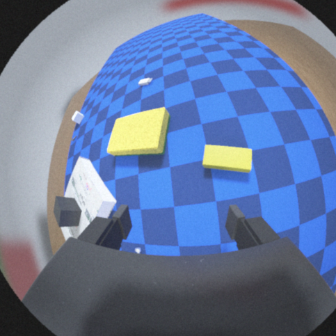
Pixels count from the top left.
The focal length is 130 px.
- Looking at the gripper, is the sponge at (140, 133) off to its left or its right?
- Left, that's it.
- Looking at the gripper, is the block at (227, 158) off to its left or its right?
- Right, that's it.
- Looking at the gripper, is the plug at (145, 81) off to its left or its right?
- Left, that's it.
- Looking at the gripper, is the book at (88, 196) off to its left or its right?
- Left, that's it.
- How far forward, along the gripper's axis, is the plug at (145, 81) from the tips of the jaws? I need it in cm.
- Roughly 21.2 cm ahead of the tips.
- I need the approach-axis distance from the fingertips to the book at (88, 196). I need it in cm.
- I'd say 9.5 cm.
